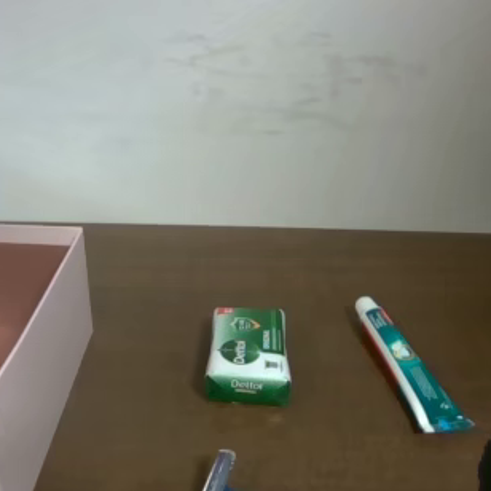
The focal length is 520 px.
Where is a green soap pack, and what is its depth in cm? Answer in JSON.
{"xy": [249, 367], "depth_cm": 34.8}
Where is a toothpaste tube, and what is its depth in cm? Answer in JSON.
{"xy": [437, 415], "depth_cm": 33.6}
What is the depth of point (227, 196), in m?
0.613
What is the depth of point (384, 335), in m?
0.398
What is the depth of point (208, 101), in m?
0.557
